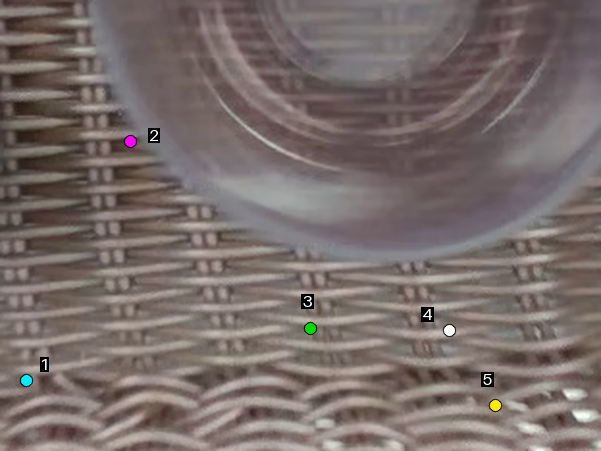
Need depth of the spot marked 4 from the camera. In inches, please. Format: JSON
{"answer_in": 10.3}

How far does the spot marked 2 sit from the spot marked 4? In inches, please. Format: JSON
{"answer_in": 3.2}

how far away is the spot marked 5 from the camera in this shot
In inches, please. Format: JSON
{"answer_in": 10.4}

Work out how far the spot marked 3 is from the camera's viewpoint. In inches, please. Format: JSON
{"answer_in": 10.3}

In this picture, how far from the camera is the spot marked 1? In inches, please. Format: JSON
{"answer_in": 10.4}

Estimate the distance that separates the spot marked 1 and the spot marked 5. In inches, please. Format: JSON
{"answer_in": 4.1}

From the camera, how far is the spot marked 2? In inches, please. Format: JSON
{"answer_in": 10.0}

